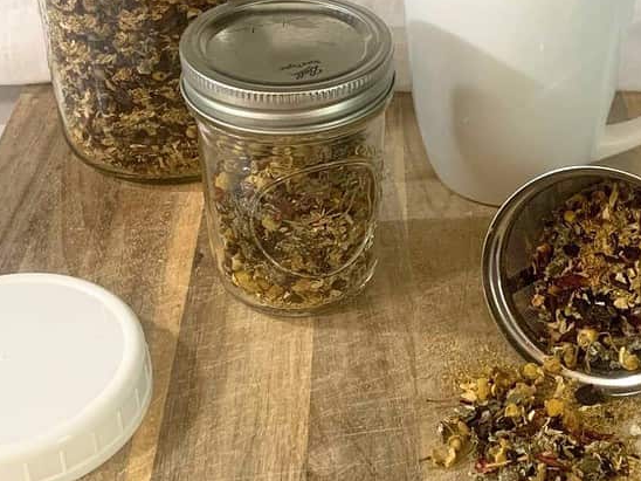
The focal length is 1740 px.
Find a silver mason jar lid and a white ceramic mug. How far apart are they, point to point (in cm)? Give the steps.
Silver mason jar lid: pixel (287, 63), depth ≈ 59.6 cm
White ceramic mug: pixel (535, 18), depth ≈ 62.1 cm
Gap across the image ≈ 8.9 cm
Depth gap = 62.1 − 59.6 = 2.5 cm
Straight-line distance = √(gap across the image² + depth gap²) = √(8.9² + 2.5²) = 9.2 cm
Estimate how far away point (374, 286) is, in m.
0.637
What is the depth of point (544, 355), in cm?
59.6
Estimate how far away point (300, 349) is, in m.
0.606
